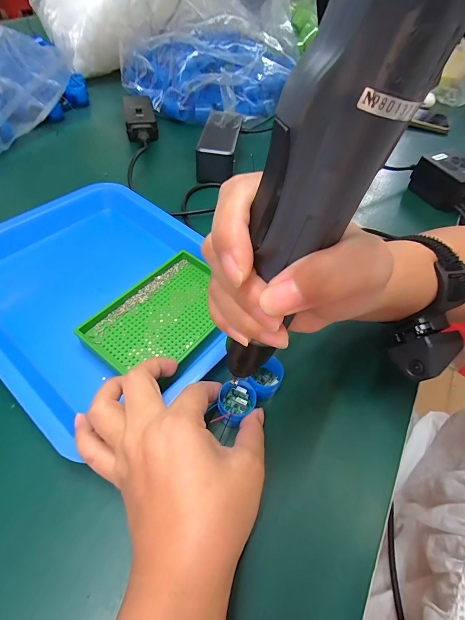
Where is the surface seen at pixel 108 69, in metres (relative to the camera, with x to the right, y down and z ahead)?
(-0.267, -0.518, 0.673)

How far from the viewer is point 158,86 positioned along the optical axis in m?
0.576

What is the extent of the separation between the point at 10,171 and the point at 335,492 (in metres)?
0.594

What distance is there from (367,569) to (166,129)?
0.648 meters

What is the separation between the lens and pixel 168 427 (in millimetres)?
173

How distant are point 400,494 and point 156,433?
0.266 m

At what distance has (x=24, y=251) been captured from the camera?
0.346 m

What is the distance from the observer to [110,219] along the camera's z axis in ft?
1.300

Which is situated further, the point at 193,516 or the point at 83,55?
the point at 83,55

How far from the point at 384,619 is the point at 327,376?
7.36 inches

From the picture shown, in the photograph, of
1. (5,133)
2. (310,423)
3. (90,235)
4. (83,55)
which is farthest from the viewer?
(83,55)

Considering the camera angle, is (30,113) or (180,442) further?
(30,113)

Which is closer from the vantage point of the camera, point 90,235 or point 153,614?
point 153,614

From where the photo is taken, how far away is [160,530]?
0.157m

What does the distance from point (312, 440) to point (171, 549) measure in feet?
0.502

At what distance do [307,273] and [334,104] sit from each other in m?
0.056

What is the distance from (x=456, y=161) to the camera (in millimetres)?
457

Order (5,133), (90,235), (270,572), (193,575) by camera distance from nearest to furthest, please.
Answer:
(193,575), (270,572), (90,235), (5,133)

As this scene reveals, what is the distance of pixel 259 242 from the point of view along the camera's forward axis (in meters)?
0.130

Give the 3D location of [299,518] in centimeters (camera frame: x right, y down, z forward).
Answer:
(5.2, 16.0, 24.0)

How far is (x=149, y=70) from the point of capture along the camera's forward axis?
576 millimetres

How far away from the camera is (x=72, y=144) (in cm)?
54.7

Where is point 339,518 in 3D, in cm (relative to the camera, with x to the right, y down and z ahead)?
(8.3, 16.2, 24.3)
